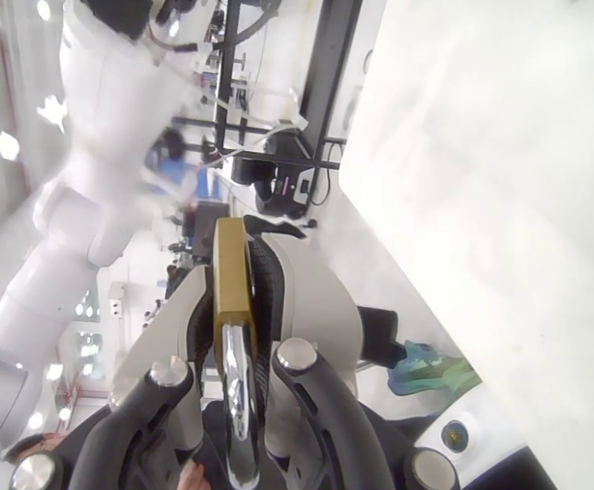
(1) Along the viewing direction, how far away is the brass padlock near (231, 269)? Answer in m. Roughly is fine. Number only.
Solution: 0.11
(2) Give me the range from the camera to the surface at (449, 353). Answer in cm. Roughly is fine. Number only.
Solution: 117
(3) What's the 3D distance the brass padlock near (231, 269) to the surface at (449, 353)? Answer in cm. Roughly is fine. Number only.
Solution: 120
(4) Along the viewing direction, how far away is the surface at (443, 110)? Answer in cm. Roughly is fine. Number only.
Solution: 36
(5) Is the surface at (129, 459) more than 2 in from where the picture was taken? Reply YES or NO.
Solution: YES.
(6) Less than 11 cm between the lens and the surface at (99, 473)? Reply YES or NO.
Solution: YES.
